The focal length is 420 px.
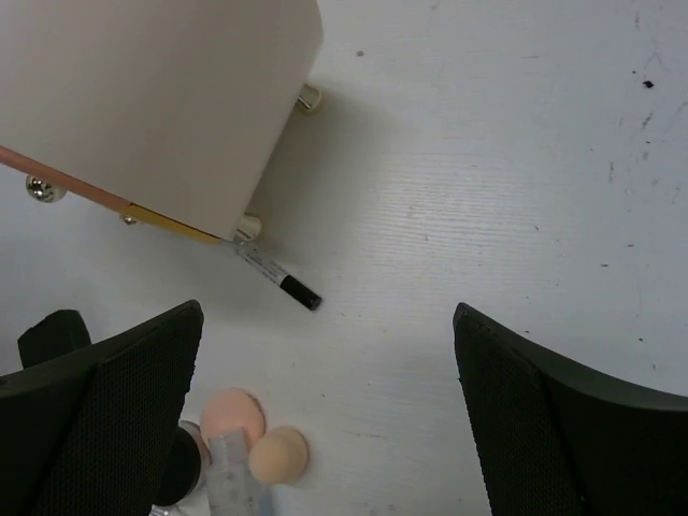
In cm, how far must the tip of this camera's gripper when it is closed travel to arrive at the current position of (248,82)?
17.3

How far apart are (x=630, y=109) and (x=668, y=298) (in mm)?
140

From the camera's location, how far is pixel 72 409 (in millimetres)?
78

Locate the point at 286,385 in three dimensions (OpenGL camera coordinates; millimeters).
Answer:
(-48, -101, -351)

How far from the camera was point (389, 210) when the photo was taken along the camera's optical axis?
1.140 ft

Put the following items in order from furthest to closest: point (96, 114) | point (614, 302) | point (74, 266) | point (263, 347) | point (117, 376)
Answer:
point (74, 266) > point (263, 347) > point (614, 302) > point (96, 114) > point (117, 376)

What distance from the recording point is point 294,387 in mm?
349

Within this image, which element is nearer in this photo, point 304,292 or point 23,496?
point 23,496

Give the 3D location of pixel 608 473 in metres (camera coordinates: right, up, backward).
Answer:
(0.040, -0.032, -0.063)

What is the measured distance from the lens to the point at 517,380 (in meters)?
0.094

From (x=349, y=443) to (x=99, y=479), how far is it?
0.265 m

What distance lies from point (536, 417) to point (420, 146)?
294 millimetres

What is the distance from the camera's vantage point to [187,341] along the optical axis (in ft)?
0.446

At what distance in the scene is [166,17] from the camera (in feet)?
0.668

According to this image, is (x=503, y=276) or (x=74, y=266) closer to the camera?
(x=503, y=276)

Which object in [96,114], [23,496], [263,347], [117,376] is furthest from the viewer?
[263,347]

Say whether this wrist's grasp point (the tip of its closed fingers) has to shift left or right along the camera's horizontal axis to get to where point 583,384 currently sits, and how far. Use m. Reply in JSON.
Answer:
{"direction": "right", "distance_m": 0.051}

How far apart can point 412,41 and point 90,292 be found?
392 millimetres

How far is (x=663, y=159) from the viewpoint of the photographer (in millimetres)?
295

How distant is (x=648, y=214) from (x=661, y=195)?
1.6 centimetres

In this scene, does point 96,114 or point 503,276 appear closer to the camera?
point 96,114

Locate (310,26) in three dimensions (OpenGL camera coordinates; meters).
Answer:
(-0.023, 0.162, -0.284)

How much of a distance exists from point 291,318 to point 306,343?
2.5cm

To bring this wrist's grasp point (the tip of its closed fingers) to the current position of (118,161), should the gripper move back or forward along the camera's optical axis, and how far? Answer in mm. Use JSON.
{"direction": "forward", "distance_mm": 48}

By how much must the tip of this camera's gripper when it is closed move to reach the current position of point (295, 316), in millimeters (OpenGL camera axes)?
(-35, -28, -208)

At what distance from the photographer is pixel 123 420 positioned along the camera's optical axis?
0.317 feet

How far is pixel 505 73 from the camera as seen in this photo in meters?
0.336
